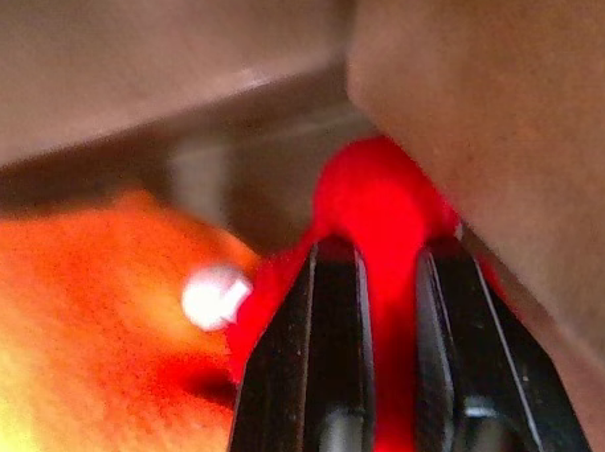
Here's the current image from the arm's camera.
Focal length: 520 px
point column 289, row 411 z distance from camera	6 centimeters
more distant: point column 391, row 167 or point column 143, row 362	point column 143, row 362
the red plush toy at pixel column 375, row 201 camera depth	9 centimeters
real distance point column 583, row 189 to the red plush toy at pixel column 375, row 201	3 centimeters
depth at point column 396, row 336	8 centimeters
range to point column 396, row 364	8 centimeters
